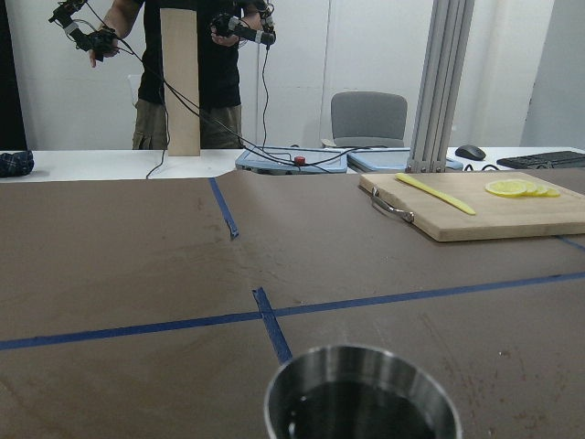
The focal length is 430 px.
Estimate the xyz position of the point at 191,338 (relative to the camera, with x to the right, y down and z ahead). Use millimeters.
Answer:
(-78, 90, 328)

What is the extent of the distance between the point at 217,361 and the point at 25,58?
7.763 ft

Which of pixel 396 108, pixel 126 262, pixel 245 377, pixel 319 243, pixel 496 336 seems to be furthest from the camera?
pixel 396 108

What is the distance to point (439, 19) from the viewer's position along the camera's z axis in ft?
2.26

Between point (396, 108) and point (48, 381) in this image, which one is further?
point (396, 108)

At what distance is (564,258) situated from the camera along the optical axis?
52.1 centimetres

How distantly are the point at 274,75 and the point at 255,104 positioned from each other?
0.20 metres

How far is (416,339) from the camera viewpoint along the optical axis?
0.35 metres

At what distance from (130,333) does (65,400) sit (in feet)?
0.24

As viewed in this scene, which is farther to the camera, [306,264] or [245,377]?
[306,264]

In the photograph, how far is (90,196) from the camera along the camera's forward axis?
0.62 metres

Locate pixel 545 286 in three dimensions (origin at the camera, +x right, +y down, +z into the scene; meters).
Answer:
(0.267, 0.069, 0.450)

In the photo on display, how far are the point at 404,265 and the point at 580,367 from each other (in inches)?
7.42

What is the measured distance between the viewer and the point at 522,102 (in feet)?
7.87

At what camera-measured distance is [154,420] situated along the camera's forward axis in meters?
0.25

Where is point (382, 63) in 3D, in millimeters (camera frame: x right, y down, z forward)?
(570, -1008, 2705)

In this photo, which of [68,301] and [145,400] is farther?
[68,301]

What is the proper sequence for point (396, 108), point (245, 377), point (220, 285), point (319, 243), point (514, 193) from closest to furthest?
point (245, 377) → point (220, 285) → point (319, 243) → point (514, 193) → point (396, 108)

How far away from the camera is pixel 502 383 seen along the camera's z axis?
304 mm

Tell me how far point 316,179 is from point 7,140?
6.448 feet

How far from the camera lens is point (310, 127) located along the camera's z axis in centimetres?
271.8

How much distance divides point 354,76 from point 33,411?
2.69 meters

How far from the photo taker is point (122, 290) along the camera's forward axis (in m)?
0.39
